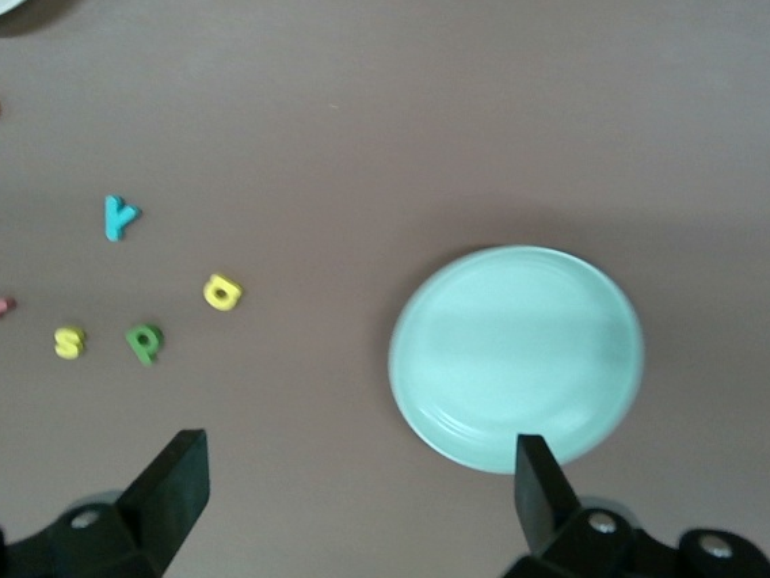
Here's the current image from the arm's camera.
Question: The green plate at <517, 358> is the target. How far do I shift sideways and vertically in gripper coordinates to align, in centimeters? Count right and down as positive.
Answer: [11.1, 5.9]

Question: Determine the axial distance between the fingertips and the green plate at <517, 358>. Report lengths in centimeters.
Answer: 26.8

